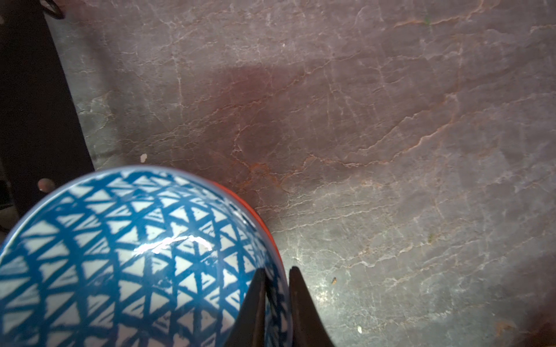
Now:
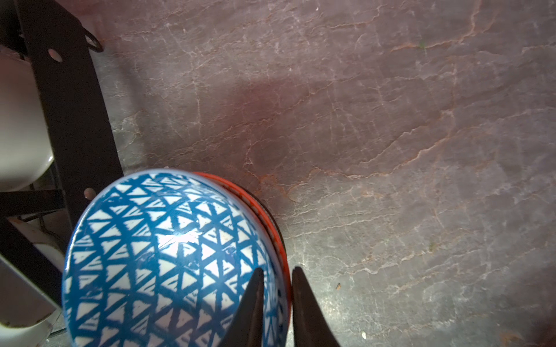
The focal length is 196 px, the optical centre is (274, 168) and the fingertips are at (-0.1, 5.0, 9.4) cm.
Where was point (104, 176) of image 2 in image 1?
[66, 167]
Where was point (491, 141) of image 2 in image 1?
[494, 127]
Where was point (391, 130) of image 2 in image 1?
[392, 115]
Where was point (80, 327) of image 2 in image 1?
out of view
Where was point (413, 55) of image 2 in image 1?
[418, 32]
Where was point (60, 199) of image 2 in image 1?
[3, 195]
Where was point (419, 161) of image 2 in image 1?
[421, 148]
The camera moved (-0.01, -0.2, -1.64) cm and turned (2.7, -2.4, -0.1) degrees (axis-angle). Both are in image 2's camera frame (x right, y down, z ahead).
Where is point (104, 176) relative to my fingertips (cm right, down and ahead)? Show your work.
Same point in image 1: (66, 167)
Lens distortion: small
Without the rotation = (66, 167) rotated by (-2.7, 2.4, 0.1) degrees = (83, 176)
Disparity in x = 83 − 104 = -21 px
Pixels from centre = 83 − 274 = -191 px
Depth = (focal length × move right − pixels from centre × move ahead) / disparity = (196 × (-0.01) − (-191) × (-1.64)) / (-21) = (-1.96 − 313.24) / (-21) = -315.2 / (-21) = 15.0 cm
Right of the camera = (x − centre x) × depth / focal length = (104 − 274) × 15.0 / 196 = -13.0 cm
Down from the camera = (y − centre y) × depth / focal length = (176 − 168) × 15.0 / 196 = 0.6 cm
From the fingertips = (right, down, depth) − fingertips = (-13.0, 0.6, 15.0) − (-0.1, 5.0, 9.4) = (-12.9, -4.4, 5.6) cm
Between the fingers? no
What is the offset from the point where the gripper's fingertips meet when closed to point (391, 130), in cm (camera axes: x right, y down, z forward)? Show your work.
Same point in image 1: (392, 115)
Lens distortion: small
Without the rotation = (392, 115) rotated by (-2.7, 2.4, 0.1) degrees = (402, 124)
Disparity in x = 402 − 391 = 11 px
Pixels from centre = 402 − 274 = 128 px
Depth = (focal length × move right − pixels from centre × move ahead) / disparity = (196 × (-0.01) − 128 × (-1.64)) / 11 = (-1.96 − (-209.92)) / 11 = 207.96 / 11 = 18.9 cm
Right of the camera ≈ 11.3 cm
Down from the camera ≈ -3.4 cm
From the fingertips = (right, down, depth) − fingertips = (11.3, -3.4, 18.9) − (-0.1, 5.0, 9.4) = (11.4, -8.4, 9.5) cm
Between the fingers? no
